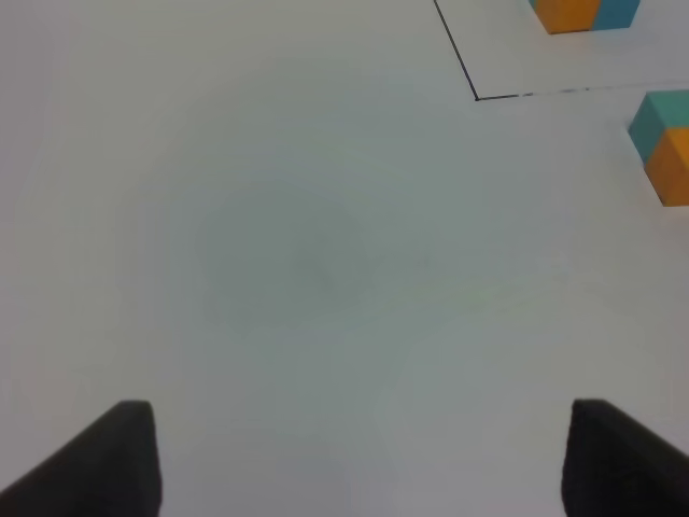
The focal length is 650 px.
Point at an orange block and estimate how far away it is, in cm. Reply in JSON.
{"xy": [669, 164], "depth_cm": 46.3}
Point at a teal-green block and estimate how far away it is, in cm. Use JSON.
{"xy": [663, 110], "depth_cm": 47.4}
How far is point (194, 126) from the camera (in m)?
0.515
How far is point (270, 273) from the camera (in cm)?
43.3
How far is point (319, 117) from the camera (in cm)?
52.1
